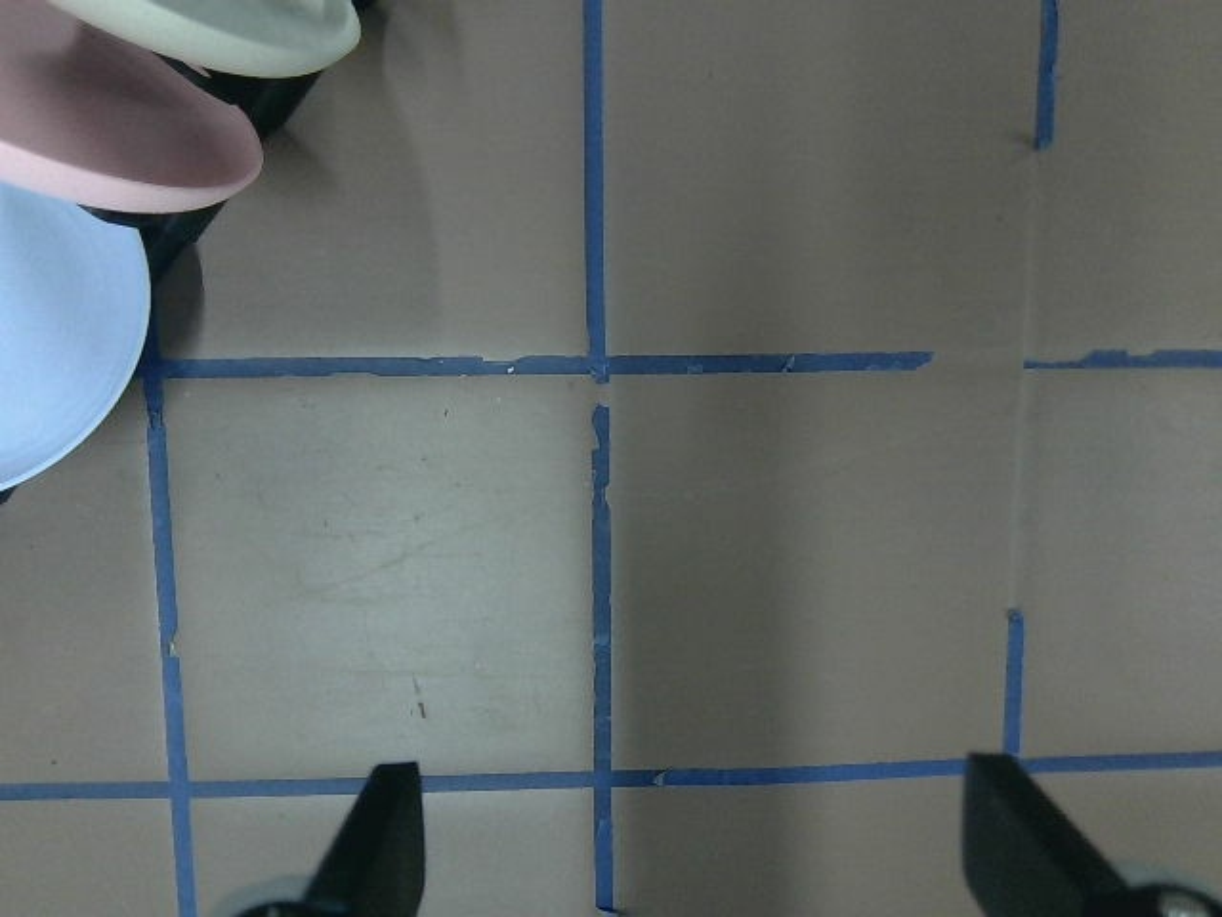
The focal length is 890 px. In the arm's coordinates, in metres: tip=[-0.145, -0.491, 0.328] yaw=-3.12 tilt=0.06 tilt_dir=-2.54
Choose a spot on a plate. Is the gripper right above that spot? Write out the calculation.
Plate: at (73, 272)
Where the gripper would land: (614, 515)
Error right in the picture ~ -0.275 m
Error up in the picture ~ 0.135 m
Picture right, in the arm's axes = (cos(yaw), sin(yaw)) = (cos(-3.12), sin(-3.12)) = (-1.000, -0.022)
Picture up, in the arm's axes = (-sin(yaw), cos(yaw)) = (0.022, -1.000)
Move = error right * picture right + error up * picture up = -0.275 * (-1.000, -0.022) + 0.135 * (0.022, -1.000) = (0.278, -0.129) m
New position = tip + move = (-0.145, -0.491) + (0.278, -0.129) = (0.133, -0.620) m
Length of the move = sqrt(0.278**2 + (-0.129)**2) = 0.306 m
Lined up (within 0.02 m)? 0.306 >= 0.02, so no
